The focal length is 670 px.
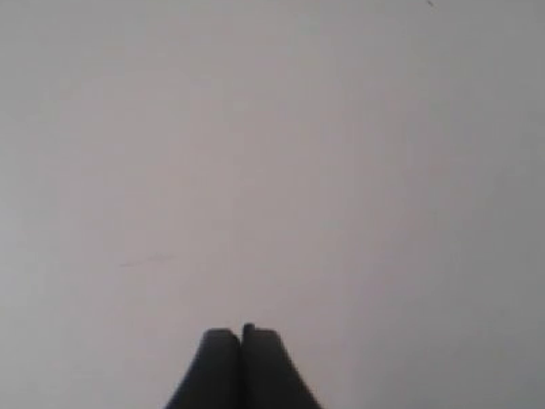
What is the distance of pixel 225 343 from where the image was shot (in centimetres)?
11.0

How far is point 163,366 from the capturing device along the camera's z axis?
0.248m

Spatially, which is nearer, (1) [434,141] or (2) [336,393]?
(2) [336,393]

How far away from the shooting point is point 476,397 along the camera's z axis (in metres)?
0.236

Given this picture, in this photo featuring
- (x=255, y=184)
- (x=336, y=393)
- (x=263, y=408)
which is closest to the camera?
(x=263, y=408)

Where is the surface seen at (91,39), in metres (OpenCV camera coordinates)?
(-0.106, -0.097, 0.386)

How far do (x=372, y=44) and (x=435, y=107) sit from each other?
60mm

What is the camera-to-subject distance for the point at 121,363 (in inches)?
9.82

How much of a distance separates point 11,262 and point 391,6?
255mm

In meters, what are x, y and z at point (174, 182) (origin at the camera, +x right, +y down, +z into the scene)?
(-0.047, -0.011, 0.317)

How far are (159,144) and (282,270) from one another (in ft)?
0.330

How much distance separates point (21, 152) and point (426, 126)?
0.202 meters

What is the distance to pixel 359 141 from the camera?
0.327 meters

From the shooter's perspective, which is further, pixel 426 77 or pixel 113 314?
pixel 426 77

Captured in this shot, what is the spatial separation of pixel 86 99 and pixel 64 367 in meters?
0.160

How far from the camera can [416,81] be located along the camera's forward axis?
0.351m

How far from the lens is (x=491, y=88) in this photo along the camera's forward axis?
346mm

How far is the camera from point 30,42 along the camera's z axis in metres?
0.385

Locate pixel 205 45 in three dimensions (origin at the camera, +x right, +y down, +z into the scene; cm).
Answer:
(-3.8, -9.1, 38.0)

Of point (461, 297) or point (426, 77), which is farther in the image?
point (426, 77)

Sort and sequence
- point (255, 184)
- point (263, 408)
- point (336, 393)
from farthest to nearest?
point (255, 184) → point (336, 393) → point (263, 408)

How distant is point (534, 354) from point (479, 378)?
2.3 cm

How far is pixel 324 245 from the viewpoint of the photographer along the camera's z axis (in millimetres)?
287
